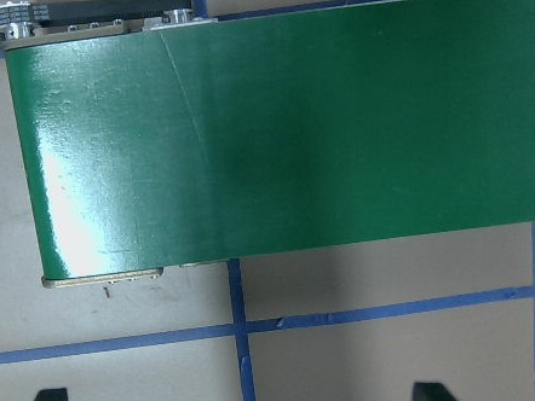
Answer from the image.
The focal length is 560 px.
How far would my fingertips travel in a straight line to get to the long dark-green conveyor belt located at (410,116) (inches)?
9.9
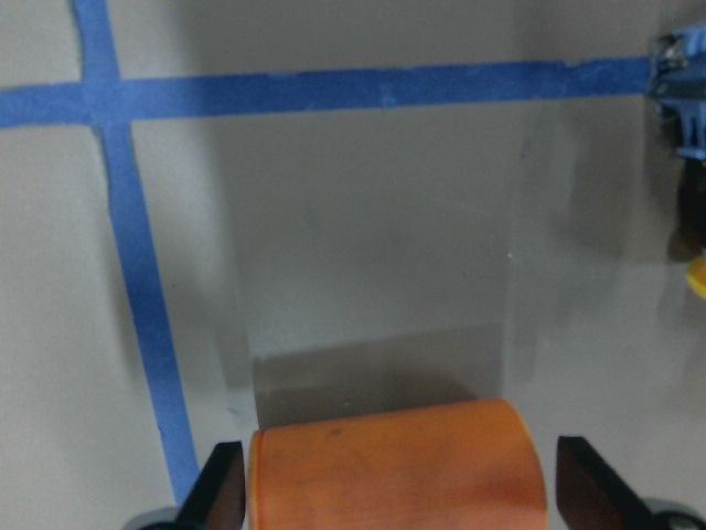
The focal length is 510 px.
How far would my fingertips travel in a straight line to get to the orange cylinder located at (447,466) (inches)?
0.9
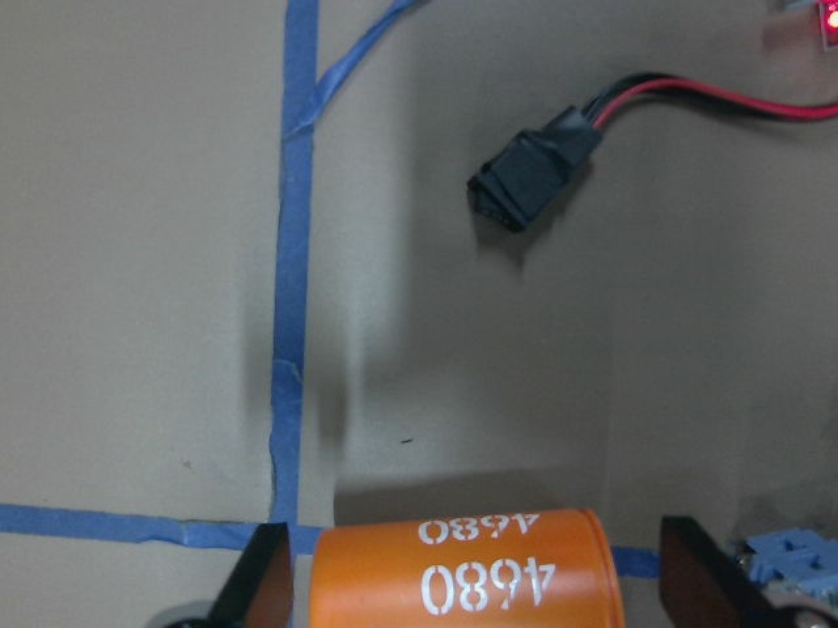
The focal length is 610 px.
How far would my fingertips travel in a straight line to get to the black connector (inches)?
3.7
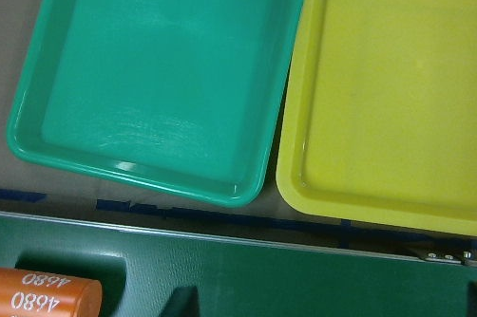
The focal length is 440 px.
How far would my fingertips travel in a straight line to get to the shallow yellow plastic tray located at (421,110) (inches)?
12.7
